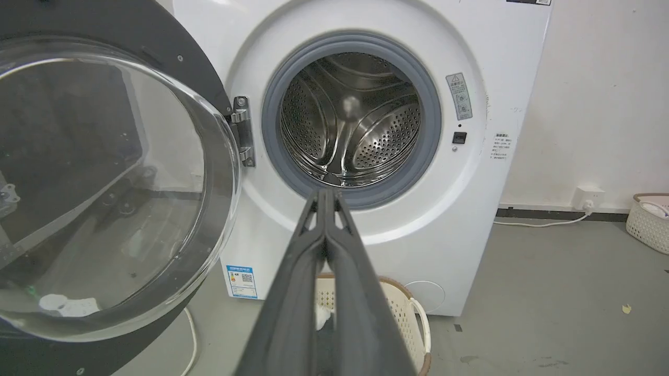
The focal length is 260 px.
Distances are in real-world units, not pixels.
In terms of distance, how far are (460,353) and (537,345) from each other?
19.7 centimetres

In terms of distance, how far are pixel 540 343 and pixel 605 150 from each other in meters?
0.822

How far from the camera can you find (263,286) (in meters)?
0.644

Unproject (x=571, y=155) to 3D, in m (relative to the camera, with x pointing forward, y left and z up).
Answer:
(0.948, -0.927, 0.103)

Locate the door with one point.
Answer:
(105, 183)

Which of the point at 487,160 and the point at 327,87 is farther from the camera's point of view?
the point at 327,87

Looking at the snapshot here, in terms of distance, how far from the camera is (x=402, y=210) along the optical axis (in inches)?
20.99

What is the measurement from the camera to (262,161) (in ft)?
1.713

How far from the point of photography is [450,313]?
626 millimetres

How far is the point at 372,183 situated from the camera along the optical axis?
1.808 feet

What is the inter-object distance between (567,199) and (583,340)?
65.2 centimetres

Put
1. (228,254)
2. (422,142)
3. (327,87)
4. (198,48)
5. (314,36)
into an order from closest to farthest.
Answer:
(198,48) → (314,36) → (422,142) → (228,254) → (327,87)

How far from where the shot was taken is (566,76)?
0.839m

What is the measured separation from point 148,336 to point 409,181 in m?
0.483

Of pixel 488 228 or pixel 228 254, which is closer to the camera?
pixel 488 228

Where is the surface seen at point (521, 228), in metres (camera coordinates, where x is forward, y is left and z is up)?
(1.011, -0.768, -0.187)

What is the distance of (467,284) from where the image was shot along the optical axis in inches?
22.74

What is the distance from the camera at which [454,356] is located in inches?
22.39
